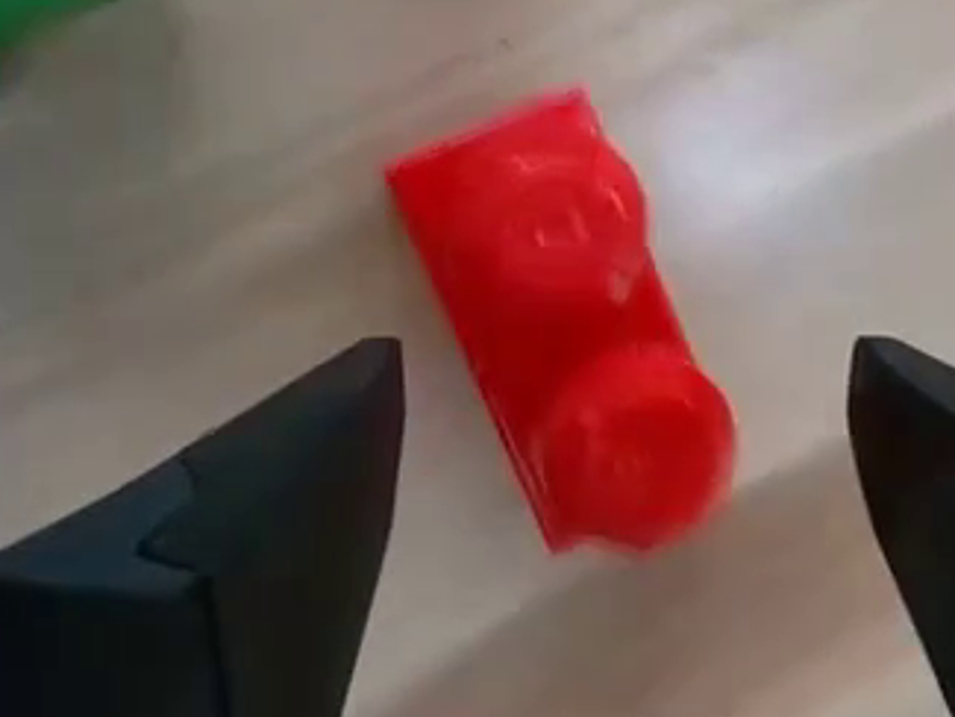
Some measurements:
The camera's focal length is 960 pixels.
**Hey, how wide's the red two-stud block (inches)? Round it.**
1in

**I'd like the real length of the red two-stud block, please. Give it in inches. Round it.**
2in

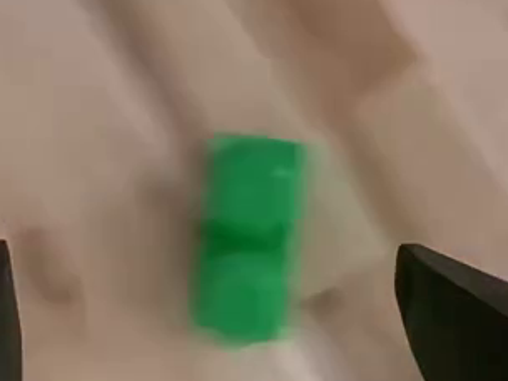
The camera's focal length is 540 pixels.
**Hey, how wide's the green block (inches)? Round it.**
1in

